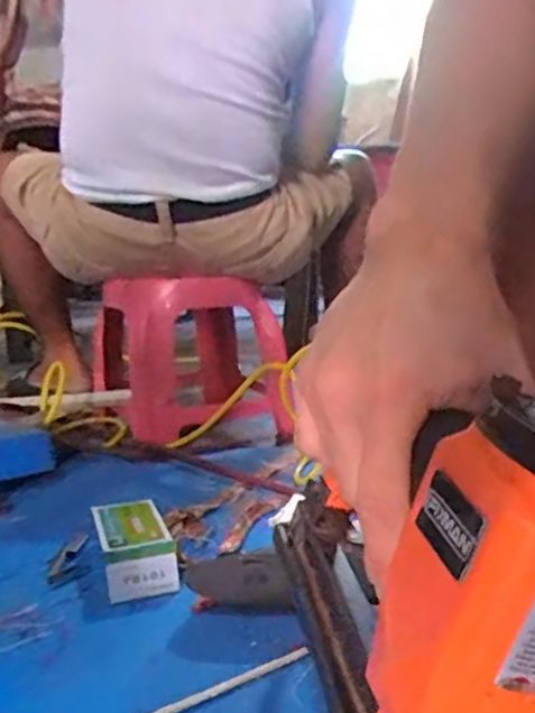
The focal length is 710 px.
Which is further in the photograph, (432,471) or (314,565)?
(314,565)

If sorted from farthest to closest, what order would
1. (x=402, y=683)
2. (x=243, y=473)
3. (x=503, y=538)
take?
(x=243, y=473), (x=402, y=683), (x=503, y=538)

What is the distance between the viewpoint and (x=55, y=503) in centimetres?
88.2

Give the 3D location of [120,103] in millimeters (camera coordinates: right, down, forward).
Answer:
(-202, -346, 1099)

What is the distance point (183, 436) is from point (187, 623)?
0.54 metres

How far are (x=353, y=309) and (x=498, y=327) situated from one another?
55 millimetres

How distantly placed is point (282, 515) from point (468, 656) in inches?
8.76

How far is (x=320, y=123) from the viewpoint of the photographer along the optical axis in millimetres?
1241

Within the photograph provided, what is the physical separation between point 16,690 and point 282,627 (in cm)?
20.6

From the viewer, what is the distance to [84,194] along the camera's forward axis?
3.469 ft

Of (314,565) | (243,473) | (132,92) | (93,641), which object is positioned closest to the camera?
(314,565)

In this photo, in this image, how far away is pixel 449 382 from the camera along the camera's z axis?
241mm

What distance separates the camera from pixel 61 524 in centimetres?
81.3

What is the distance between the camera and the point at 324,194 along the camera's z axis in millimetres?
1271

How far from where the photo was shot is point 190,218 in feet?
3.60

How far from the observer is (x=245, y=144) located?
44.17 inches

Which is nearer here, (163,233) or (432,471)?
(432,471)

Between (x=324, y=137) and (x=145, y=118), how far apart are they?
31.6 cm

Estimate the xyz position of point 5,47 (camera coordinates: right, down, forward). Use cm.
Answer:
(-55.7, -64.6, 172.1)

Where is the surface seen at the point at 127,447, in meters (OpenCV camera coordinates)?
(-0.211, 0.145, 1.096)

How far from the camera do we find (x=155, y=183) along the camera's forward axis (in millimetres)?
1081

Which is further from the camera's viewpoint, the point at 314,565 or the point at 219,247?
the point at 219,247

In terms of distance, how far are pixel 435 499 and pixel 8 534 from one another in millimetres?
719
